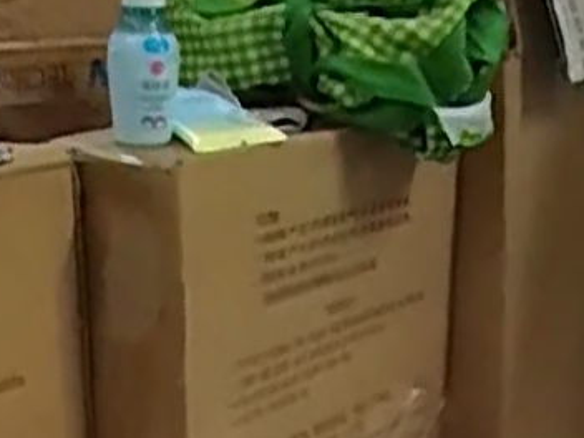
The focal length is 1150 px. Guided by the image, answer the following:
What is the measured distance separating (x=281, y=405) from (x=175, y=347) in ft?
0.331

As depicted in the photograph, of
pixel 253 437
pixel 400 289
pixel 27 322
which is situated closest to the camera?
pixel 27 322

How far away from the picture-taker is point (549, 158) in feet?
2.602

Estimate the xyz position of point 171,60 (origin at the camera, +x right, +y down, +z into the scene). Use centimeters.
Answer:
(-6.6, -8.8, 63.3)

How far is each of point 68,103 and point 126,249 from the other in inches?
10.92

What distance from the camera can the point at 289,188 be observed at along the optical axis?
65.5 centimetres

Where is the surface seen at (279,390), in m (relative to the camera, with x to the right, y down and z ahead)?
(-0.007, 0.101, 0.677)

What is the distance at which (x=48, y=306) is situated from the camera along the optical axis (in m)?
0.600

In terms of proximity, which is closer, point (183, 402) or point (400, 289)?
point (183, 402)

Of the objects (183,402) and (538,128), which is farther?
(538,128)

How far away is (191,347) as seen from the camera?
611mm

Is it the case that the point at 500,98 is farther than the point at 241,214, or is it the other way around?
the point at 500,98

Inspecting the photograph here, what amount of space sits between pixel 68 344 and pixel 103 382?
29 mm

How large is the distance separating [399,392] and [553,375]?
0.146 m

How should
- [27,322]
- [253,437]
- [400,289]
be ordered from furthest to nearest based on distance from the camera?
[400,289] > [253,437] > [27,322]

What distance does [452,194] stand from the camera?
79.2cm

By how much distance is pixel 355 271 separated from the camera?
71.6 cm

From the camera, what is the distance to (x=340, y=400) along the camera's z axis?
0.727m

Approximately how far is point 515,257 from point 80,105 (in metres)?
0.335

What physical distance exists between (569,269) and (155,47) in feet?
1.203

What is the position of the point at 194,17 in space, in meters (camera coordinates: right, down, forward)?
(-0.061, -0.126, 0.717)

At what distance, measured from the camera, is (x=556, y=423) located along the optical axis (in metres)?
0.868

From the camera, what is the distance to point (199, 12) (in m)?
0.737
